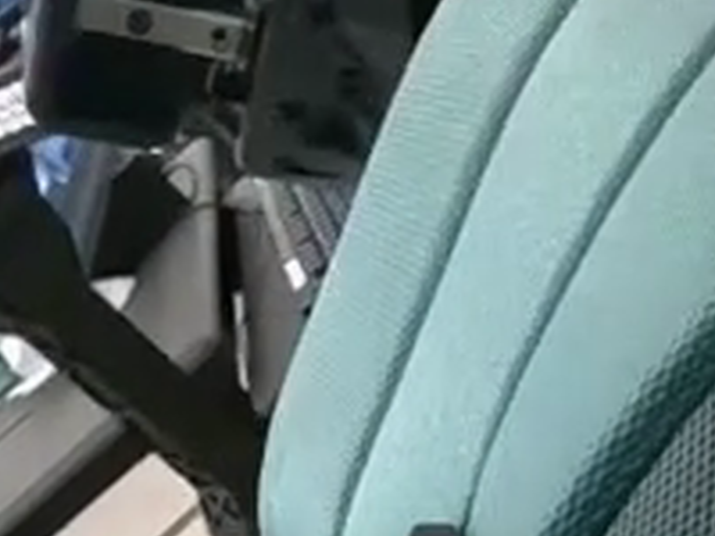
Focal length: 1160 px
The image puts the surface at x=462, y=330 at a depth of 114 millimetres.
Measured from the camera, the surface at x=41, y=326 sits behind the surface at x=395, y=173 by 480 millimetres.
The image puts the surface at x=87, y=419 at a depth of 1138 millimetres.
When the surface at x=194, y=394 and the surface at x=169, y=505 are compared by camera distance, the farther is the surface at x=169, y=505.
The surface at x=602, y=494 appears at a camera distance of 88 millimetres.
